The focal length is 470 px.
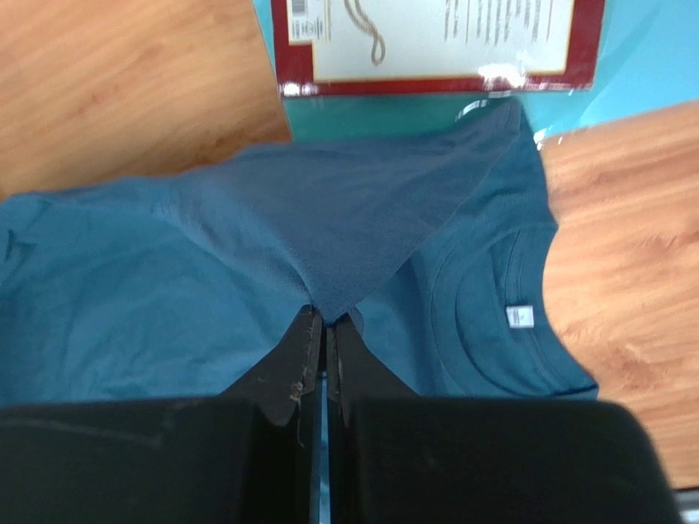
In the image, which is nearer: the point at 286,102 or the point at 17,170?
the point at 286,102

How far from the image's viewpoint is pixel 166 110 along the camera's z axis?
1.157ft

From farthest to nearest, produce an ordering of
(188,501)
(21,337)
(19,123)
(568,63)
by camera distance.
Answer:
(21,337) > (19,123) > (568,63) > (188,501)

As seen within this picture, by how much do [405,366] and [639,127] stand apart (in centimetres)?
22.0

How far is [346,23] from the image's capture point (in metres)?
0.295

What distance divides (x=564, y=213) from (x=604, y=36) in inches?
4.35

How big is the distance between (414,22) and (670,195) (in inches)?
7.81

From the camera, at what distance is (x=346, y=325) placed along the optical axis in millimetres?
123

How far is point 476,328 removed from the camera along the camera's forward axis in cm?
35.7

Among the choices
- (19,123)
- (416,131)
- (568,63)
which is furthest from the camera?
(19,123)

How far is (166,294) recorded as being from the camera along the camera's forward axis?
14.20 inches

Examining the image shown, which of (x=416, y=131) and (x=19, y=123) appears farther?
(x=19, y=123)

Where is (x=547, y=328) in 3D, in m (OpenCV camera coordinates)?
(0.146, 0.049, 0.352)

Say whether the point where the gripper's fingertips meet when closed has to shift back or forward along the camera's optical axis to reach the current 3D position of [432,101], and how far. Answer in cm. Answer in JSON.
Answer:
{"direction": "forward", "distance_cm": 16.5}

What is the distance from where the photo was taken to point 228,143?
35.2cm

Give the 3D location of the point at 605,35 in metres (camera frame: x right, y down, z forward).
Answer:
(0.154, -0.136, 0.287)

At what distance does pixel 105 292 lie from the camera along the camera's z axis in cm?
37.8

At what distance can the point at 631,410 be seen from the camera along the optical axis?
1.194 feet

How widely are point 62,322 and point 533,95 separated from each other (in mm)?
416

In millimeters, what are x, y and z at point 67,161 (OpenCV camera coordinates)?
(-238, -84, 383)

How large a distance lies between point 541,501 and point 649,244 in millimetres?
349

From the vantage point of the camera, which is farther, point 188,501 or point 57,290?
point 57,290

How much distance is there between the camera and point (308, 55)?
1.003ft

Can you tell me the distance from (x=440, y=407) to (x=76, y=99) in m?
0.423

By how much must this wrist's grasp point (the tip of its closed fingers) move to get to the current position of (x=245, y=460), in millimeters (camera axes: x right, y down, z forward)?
(0, -2, -114)

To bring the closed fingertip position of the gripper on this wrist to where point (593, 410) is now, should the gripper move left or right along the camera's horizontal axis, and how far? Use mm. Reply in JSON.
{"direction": "right", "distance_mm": 25}

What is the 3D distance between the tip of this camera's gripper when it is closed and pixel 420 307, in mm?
211
